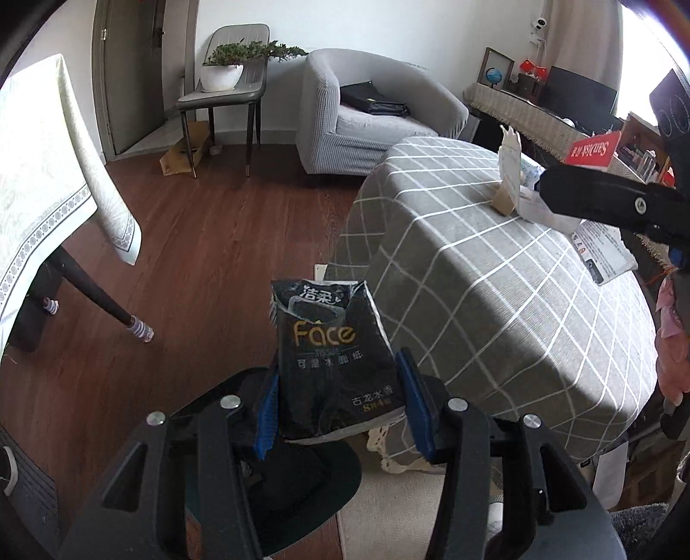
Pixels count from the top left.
What depth does the camera see point (500, 294) at? A rough figure will do.

I'd estimate 6 inches.

Estimate the distance from the camera to the dark round bin @ (302, 487). A rough figure will do.

The camera is 17 inches from the dark round bin @ (302, 487).

how far away is point (465, 90) from the camera in this shot
A rough figure will do.

Roughly 49 inches.

Depth of the round counter @ (496, 276) from the viewer? A rough figure will do.

6 inches or so.

The black tissue pack @ (334, 358) closer than 5.1 inches to the lens?

yes

the depth at point (475, 238)? A rough figure will do.

I'd say 7 inches.

